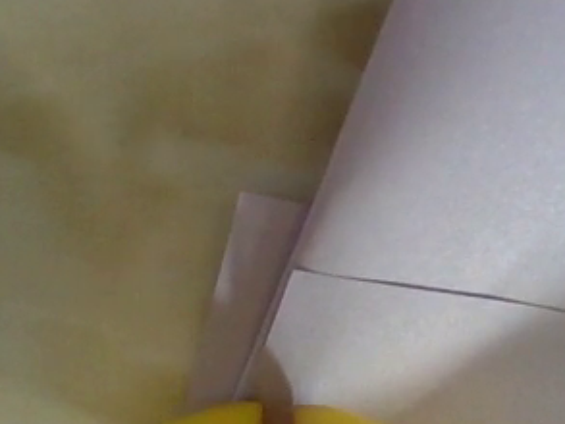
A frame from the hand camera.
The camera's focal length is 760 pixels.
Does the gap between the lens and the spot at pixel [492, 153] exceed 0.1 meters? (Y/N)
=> N
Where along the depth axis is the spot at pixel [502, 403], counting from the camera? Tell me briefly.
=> 0.095 meters.
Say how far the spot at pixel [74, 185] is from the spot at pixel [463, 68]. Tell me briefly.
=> ~0.043 meters
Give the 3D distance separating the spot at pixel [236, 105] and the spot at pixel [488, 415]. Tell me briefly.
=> It's about 0.050 meters.
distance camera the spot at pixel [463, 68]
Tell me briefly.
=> Approximately 0.079 meters.
